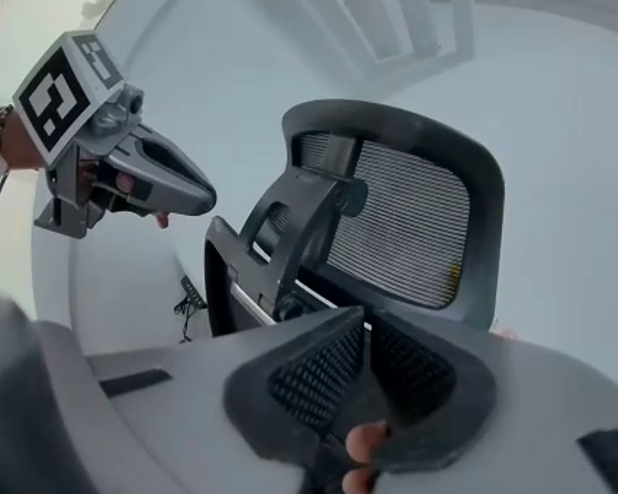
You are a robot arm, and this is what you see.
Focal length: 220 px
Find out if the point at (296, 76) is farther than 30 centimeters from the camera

yes

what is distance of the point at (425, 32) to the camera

About 51.2 centimeters.

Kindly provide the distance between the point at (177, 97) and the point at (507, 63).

About 121.6 centimeters, straight-line.

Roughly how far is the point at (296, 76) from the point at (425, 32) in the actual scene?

Around 55.4 centimeters, point to point.

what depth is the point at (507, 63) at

43.2 centimeters.

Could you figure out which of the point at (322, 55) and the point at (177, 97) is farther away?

The point at (322, 55) is farther.

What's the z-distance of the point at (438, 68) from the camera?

Estimated at 57.7 centimeters.

